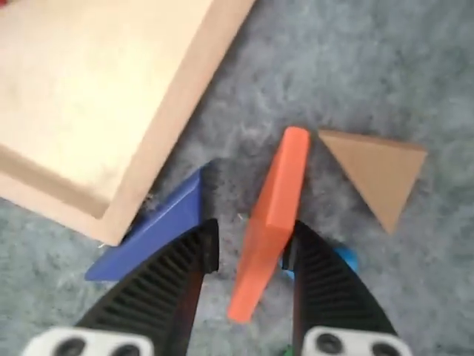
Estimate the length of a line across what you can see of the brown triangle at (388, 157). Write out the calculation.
True size ≈ 2.3 cm
Edges: (352, 183), (409, 143)
Size in pixels = √((409 - 352)² + (183 - 143)²) = 70 px
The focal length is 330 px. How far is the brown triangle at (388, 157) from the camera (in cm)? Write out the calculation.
Depth = focal length × true size / size in pixels = 330 × 2.3 / 70 = 10.8 cm
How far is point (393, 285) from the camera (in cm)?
14.5
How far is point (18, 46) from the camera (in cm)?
10.3
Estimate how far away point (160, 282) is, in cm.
9.1
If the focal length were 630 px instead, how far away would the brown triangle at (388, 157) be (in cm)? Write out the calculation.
Depth = focal length × true size / size in pixels = 630 × 2.3 / 70 = 20.7 cm
